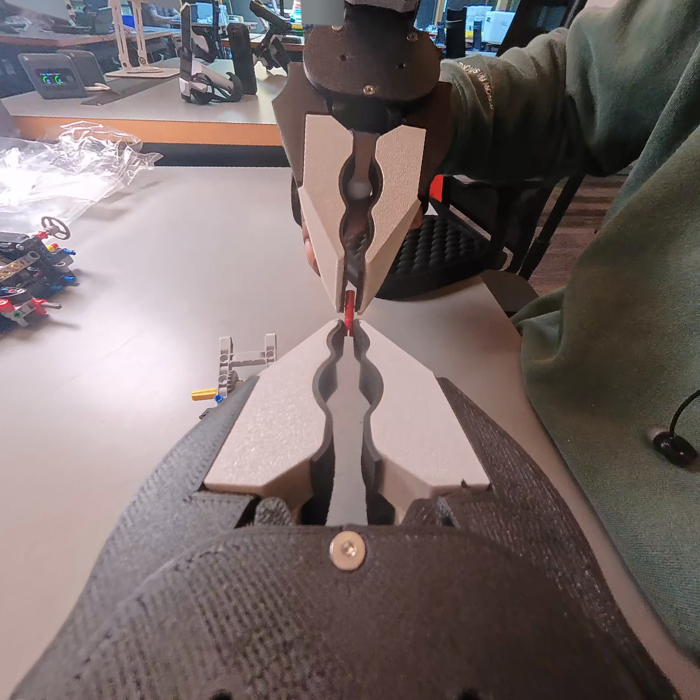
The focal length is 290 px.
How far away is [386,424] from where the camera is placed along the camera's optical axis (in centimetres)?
7.9

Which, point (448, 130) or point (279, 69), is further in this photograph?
point (279, 69)

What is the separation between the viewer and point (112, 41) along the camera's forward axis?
7.880 feet

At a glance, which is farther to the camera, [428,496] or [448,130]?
[448,130]

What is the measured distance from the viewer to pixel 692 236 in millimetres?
161

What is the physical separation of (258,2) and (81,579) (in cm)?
138.1

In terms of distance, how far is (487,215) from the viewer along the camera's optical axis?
810 millimetres

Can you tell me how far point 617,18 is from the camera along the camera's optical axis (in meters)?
0.225

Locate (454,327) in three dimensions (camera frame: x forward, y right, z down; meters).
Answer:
(0.277, 0.099, -0.021)

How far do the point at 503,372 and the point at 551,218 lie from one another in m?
0.599

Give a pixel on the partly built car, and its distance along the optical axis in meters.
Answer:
[26, 272], 0.275 meters

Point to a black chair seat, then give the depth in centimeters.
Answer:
[435,253], 32.5 centimeters

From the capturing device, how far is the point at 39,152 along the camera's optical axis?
385mm

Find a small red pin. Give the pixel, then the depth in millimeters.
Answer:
[349, 307], 148 millimeters

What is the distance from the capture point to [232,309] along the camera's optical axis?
282 millimetres

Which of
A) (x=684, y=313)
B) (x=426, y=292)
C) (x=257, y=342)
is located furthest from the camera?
(x=426, y=292)

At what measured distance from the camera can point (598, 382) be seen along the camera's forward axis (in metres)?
0.179

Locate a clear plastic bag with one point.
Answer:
[64,166]

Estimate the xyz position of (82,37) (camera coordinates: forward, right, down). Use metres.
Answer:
(2.190, -1.997, -2.332)

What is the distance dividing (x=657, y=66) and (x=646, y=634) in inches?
14.08

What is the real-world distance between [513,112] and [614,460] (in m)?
0.279

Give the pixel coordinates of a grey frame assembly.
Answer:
(242, 360)
